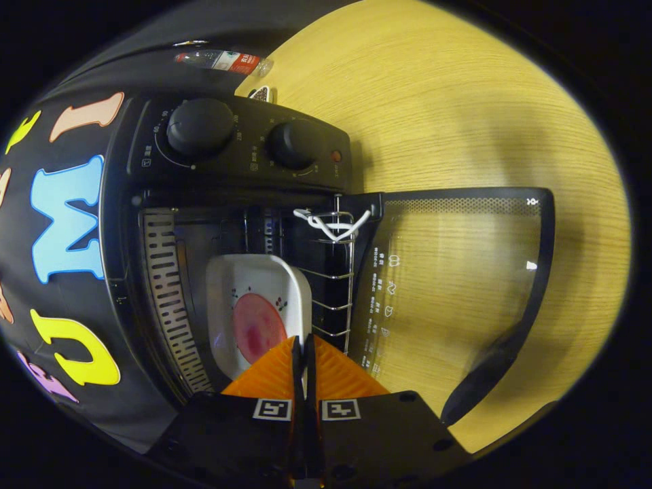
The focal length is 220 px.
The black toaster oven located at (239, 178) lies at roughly 11.2 centimeters from the camera.
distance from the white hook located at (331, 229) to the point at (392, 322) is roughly 11.1 centimeters
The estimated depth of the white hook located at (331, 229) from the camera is 14.1 centimeters.
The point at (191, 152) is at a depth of 8.6 centimeters.
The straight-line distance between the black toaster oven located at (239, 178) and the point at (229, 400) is 12.3 centimeters.
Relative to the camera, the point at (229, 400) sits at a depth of 5.6 centimeters.
